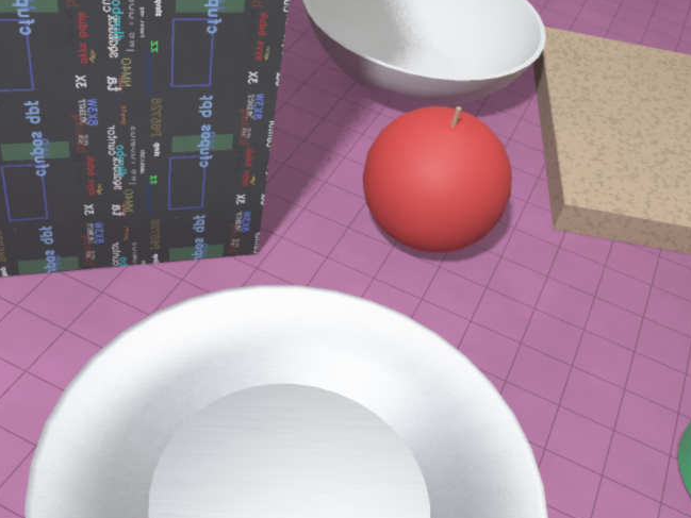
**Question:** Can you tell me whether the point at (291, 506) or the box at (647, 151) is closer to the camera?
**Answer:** the point at (291, 506)

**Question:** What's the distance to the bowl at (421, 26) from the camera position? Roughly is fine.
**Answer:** ~59 cm

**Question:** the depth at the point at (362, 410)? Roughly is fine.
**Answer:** ~37 cm

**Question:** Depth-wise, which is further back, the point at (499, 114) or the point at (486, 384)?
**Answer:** the point at (499, 114)

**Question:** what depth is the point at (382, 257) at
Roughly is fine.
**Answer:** ~44 cm

